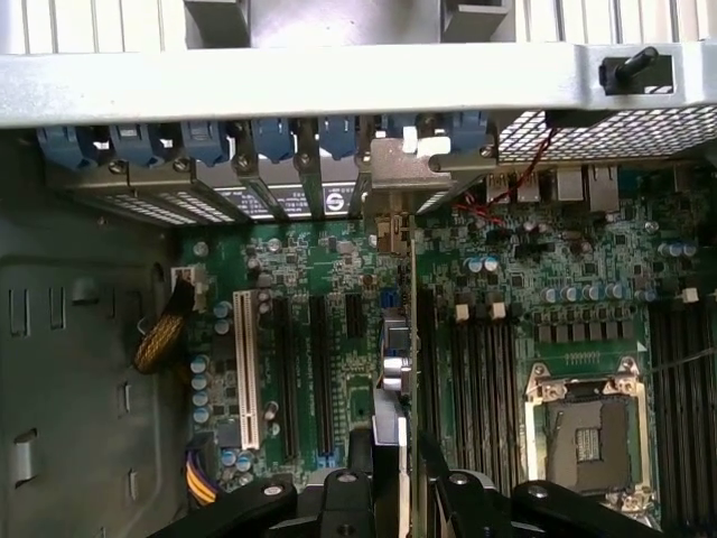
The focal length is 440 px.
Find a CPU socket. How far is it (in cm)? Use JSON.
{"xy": [589, 432], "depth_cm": 26.2}
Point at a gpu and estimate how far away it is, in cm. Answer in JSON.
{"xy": [391, 370], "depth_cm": 13.8}
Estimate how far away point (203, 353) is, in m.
0.249
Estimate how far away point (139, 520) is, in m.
0.195
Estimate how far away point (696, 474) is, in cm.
26.4
